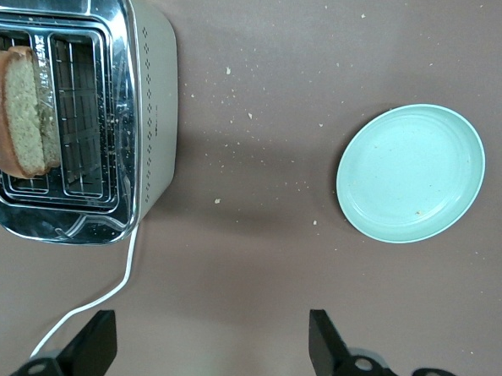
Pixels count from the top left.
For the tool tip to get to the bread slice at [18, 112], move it 156 mm to the left, 116 mm up and 96 mm forward.
